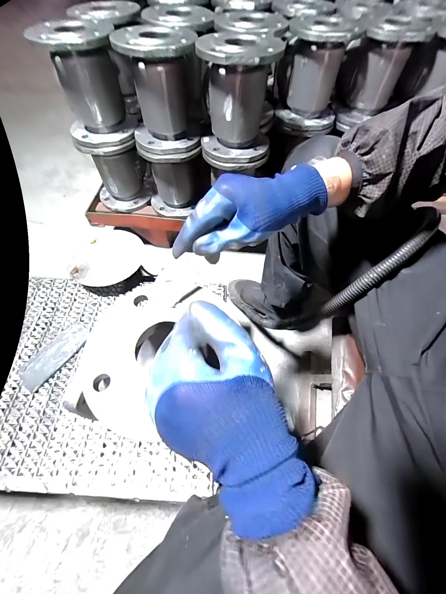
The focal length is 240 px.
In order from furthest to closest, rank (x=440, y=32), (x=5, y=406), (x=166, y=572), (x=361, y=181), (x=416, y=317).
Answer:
1. (x=440, y=32)
2. (x=5, y=406)
3. (x=416, y=317)
4. (x=361, y=181)
5. (x=166, y=572)

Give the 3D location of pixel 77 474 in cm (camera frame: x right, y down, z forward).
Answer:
(-22.3, 27.2, 37.2)

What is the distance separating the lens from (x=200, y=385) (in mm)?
150

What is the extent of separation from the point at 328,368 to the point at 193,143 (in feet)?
2.306

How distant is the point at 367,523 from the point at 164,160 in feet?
2.469

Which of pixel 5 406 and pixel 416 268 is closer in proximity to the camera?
pixel 416 268

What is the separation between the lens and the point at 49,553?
1.522ft

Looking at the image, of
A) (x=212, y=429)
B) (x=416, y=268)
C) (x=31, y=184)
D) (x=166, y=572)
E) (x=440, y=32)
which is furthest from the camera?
(x=31, y=184)

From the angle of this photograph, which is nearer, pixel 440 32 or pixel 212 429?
pixel 212 429

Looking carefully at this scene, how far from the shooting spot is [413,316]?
0.988 feet

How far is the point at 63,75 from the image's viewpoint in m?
0.551

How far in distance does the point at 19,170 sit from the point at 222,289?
1064 millimetres

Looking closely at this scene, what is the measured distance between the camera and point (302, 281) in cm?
54.0

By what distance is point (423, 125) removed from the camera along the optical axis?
0.238 meters

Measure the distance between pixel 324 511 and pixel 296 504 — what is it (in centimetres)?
1.5

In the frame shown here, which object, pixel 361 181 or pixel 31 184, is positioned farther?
pixel 31 184

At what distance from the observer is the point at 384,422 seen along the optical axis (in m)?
0.274

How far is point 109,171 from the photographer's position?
2.354ft

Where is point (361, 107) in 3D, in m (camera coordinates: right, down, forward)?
(0.406, -0.555, 0.708)

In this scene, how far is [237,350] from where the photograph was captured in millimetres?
168

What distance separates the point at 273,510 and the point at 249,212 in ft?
0.764

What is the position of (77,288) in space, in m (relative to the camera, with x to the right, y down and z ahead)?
(-0.329, -0.019, 0.548)

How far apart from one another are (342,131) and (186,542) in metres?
1.004
